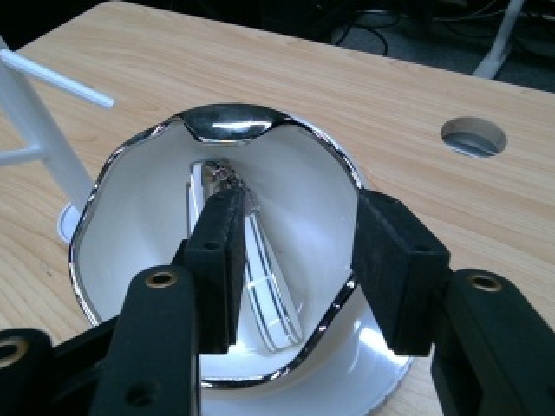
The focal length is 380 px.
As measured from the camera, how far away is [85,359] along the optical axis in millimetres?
64

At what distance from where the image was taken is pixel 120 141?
1.135 ft

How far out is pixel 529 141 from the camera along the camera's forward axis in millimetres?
297

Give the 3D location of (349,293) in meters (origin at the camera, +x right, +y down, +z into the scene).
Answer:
(0.025, 0.030, 0.131)

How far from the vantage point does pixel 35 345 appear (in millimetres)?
56

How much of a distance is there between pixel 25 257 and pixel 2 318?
47mm

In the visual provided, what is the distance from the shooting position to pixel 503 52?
137.4cm

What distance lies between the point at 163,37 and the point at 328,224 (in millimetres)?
380

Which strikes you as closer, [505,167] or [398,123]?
[505,167]

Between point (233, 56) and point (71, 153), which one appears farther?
point (233, 56)

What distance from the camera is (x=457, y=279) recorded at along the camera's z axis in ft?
0.23

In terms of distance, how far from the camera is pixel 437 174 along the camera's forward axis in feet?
0.93

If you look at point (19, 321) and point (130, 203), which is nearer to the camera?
point (130, 203)

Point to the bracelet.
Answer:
(262, 260)

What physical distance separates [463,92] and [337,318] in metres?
0.29

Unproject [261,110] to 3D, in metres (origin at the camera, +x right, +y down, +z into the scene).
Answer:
(-0.007, -0.042, 0.161)

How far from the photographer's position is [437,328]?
0.07 meters

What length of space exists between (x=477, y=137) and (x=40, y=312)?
36.0cm
